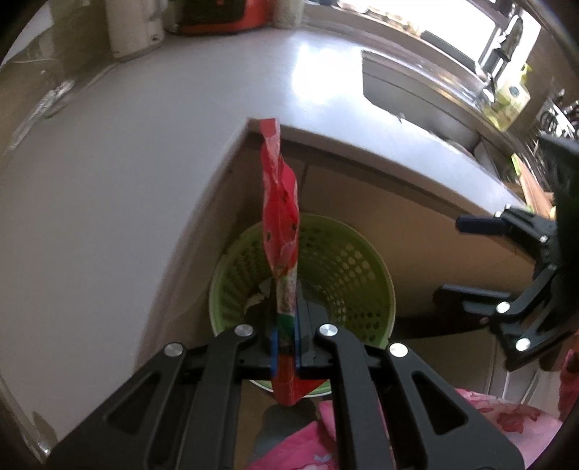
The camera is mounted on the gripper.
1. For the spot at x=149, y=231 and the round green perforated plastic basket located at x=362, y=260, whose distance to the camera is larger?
The round green perforated plastic basket located at x=362, y=260
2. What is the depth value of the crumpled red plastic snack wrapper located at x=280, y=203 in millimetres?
82 millimetres
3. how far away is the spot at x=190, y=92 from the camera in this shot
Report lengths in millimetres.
223 millimetres
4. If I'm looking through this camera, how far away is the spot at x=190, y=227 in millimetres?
156 millimetres
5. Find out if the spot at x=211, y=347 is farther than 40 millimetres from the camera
Yes
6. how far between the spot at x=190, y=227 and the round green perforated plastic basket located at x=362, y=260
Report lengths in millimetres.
284 millimetres
